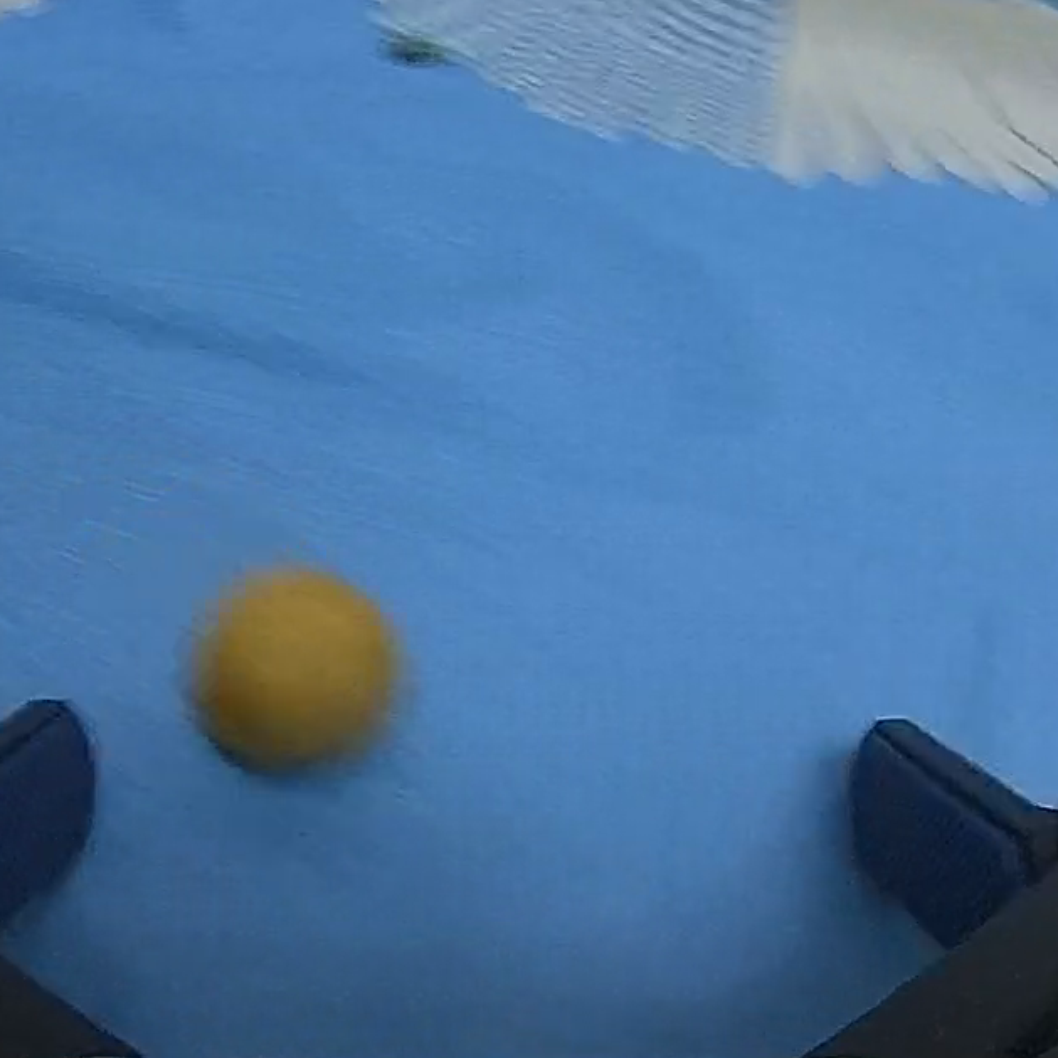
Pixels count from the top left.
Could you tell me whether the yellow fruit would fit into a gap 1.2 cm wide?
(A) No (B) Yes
(A) No
